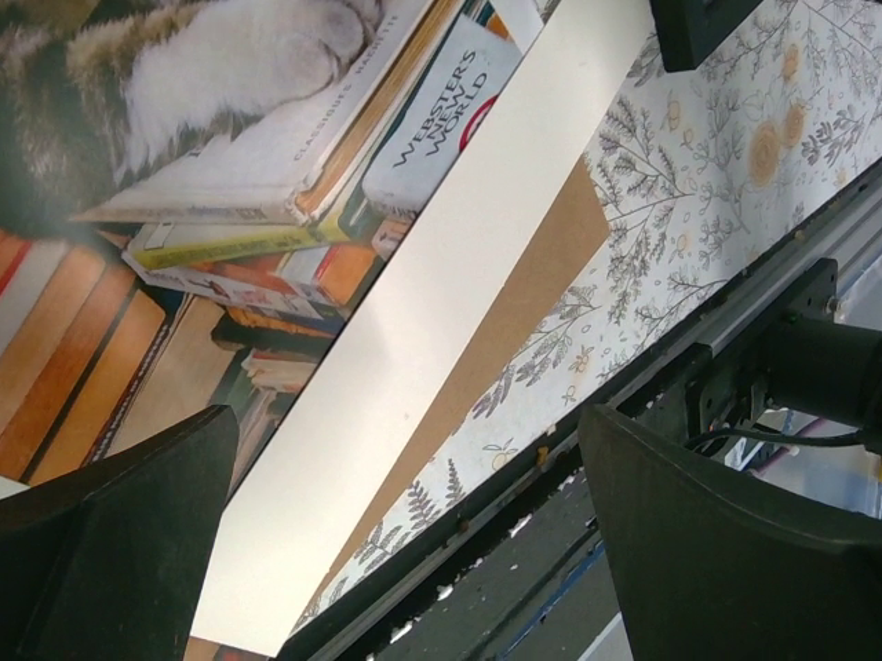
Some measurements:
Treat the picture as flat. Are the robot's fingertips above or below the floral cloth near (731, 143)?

The robot's fingertips appear below the floral cloth near (731, 143) in the picture.

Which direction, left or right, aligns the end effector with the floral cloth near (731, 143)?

Should be right.

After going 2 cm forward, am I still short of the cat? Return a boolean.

true

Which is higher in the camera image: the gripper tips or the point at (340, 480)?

In the camera image, the gripper tips appear higher than the point at (340, 480).

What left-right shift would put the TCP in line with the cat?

8.7 cm left or so.

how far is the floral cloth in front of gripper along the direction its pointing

Roughly 21.3 cm.

